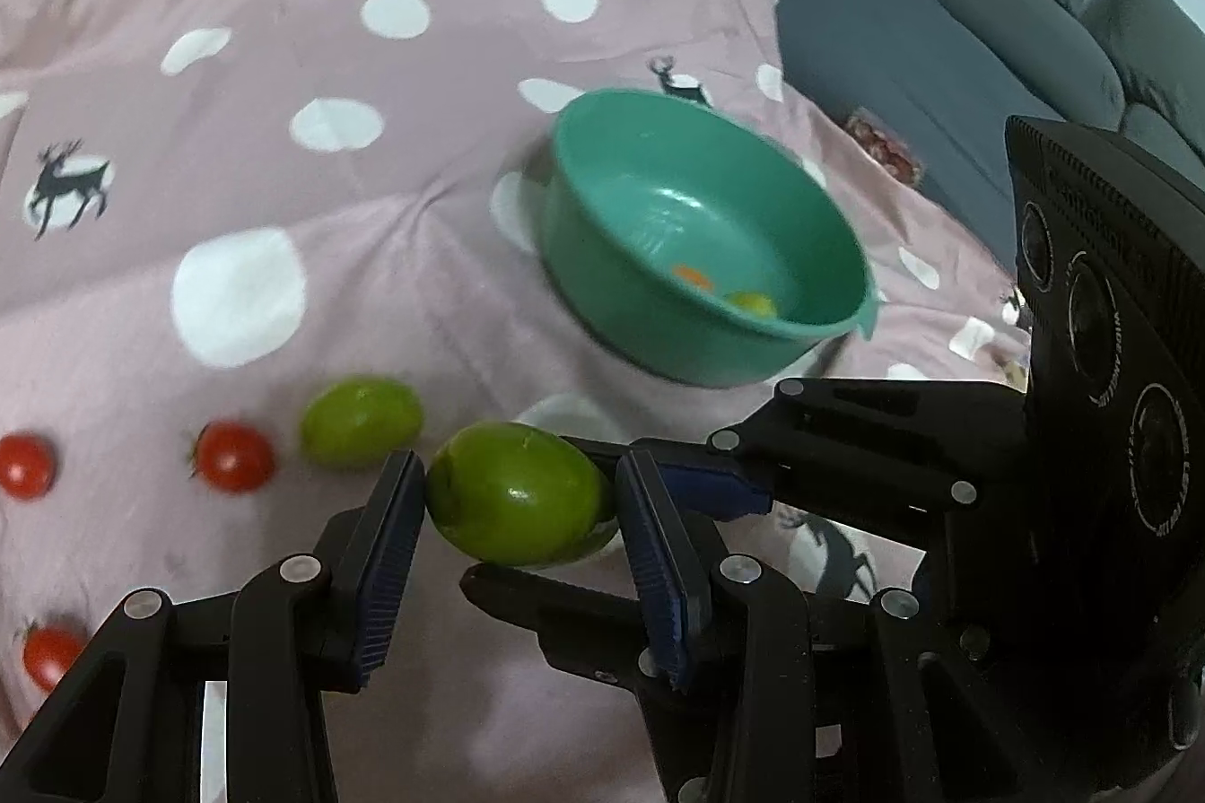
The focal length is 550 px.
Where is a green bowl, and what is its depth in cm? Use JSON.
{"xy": [655, 184], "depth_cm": 37.8}
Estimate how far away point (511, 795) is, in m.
0.137
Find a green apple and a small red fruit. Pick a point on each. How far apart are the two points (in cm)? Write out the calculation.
Green apple: pixel (516, 495), depth ≈ 10.7 cm
Small red fruit: pixel (231, 455), depth ≈ 18.0 cm
Offset in the image plane ≈ 10.7 cm
Depth offset = 18.0 - 10.7 = 7.3 cm
Total distance = √(offset in the image plane² + depth offset²) = √(10.7² + 7.3²) = 13.0 cm
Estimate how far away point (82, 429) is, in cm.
18.0
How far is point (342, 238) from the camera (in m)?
0.263
